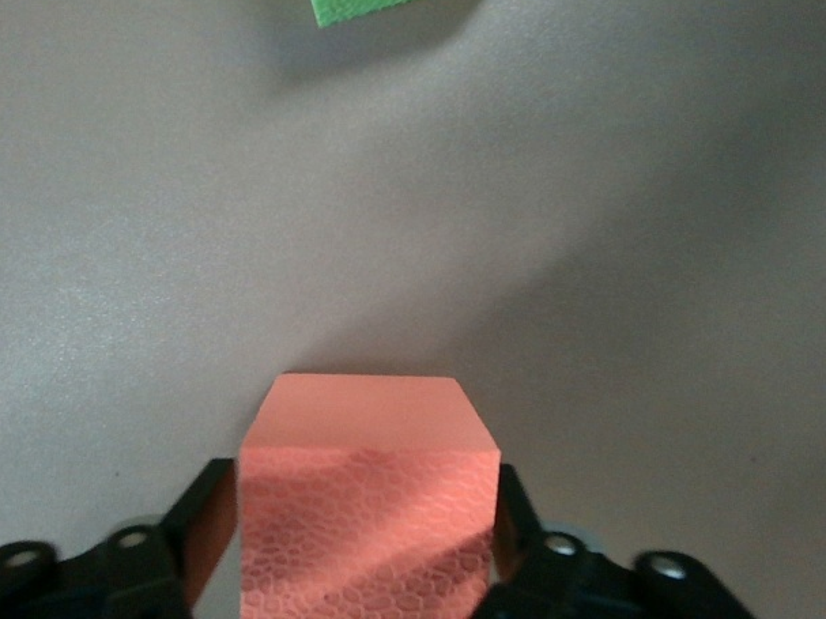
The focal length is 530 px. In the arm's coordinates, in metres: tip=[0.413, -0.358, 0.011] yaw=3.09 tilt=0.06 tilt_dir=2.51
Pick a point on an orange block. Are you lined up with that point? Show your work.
Orange block: pixel (364, 497)
Going straight down, the gripper lands at: (361, 497)
Gap right in the picture ≈ 0.002 m
Gap up in the picture ≈ 0.024 m
Picture right, in the arm's axes = (cos(yaw), sin(yaw)) = (cos(3.09), sin(3.09)) = (-0.999, 0.052)
Picture up, in the arm's axes = (-sin(yaw), cos(yaw)) = (-0.052, -0.999)
Move = gap right × picture right + gap up × picture up = 0.002 × (-0.999, 0.052) + 0.024 × (-0.052, -0.999) = (-0.003, -0.024) m
New position = tip + move = (0.413, -0.358) + (-0.003, -0.024) = (0.410, -0.382) m
Distance to move = √((-0.003)² + (-0.024)²) = 0.024 m
Lined up (within 0.02 m)? 0.024 ≥ 0.02, so no
